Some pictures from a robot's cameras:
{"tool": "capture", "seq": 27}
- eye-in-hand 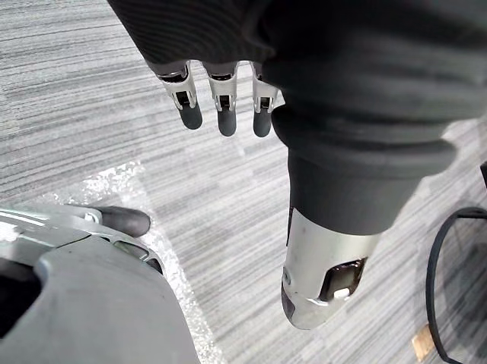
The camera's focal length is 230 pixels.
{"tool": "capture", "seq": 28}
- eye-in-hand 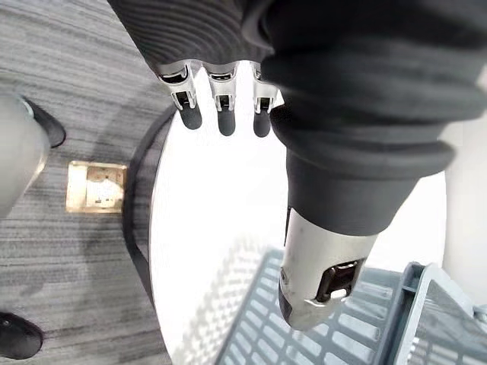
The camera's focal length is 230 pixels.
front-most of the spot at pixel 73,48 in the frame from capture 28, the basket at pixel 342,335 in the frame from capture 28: the basket at pixel 342,335 in the frame from capture 28
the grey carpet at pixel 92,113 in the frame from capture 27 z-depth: 0.493 meters
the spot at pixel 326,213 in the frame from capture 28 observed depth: 0.072 meters
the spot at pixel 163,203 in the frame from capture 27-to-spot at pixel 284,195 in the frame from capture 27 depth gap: 0.139 meters
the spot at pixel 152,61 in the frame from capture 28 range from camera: 0.101 meters
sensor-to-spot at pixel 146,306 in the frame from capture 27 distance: 0.153 meters
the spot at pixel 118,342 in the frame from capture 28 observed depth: 0.545 meters
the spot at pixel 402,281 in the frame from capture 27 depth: 0.878 meters
